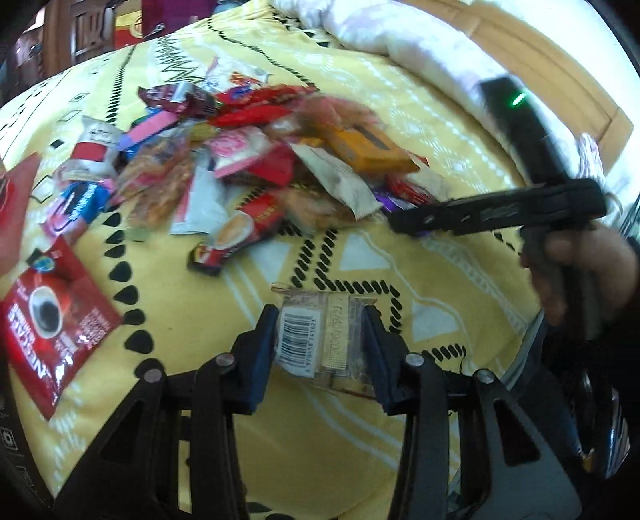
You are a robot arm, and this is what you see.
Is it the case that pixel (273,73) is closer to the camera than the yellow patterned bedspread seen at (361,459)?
No
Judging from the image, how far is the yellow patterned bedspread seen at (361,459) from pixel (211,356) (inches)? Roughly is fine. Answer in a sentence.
Measured in 3D, the distance from the yellow patterned bedspread seen at (361,459) to pixel (211,356) is 4 in.
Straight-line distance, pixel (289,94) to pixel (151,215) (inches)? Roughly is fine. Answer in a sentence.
The distance of pixel (289,94) from pixel (151,215) is about 7 in.
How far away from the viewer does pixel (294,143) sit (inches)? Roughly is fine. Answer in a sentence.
The range from the camera to pixel (294,143) is 7 in.
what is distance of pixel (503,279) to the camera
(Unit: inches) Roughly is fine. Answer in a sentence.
The camera's distance to pixel (503,279) comes out to 7 in.
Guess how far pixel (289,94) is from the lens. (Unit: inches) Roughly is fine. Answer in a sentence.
Pixel (289,94) is at a depth of 8 in.
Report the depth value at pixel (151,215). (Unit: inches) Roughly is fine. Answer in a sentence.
Along the camera's viewing axis, pixel (151,215) is 6 in out.
